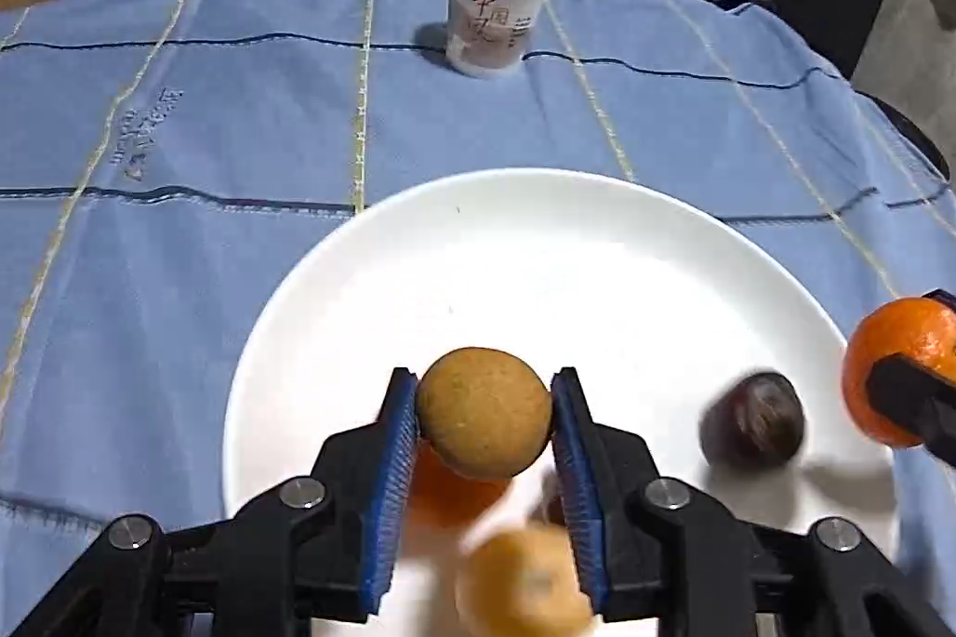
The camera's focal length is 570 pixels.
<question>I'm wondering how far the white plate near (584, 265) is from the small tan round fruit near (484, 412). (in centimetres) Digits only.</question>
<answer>16.2</answer>
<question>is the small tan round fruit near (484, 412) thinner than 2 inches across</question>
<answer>yes</answer>
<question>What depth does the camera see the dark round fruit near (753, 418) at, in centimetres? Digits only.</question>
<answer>19.9</answer>
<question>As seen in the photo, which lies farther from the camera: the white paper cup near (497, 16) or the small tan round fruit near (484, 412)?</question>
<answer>white paper cup</answer>
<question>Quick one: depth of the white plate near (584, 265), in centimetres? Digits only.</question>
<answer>25.9</answer>
